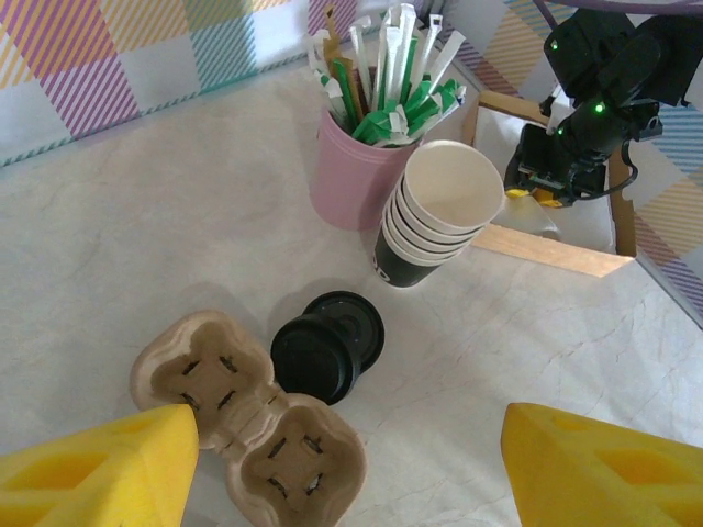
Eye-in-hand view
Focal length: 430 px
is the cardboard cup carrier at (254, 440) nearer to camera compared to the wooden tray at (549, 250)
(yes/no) yes
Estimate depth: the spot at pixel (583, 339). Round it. 0.52 m
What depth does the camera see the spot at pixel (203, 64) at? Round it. 0.57 m
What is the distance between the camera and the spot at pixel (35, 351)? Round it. 0.42 m
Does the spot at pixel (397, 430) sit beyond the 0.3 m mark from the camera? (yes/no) yes
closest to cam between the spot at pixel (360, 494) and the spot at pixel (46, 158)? the spot at pixel (360, 494)
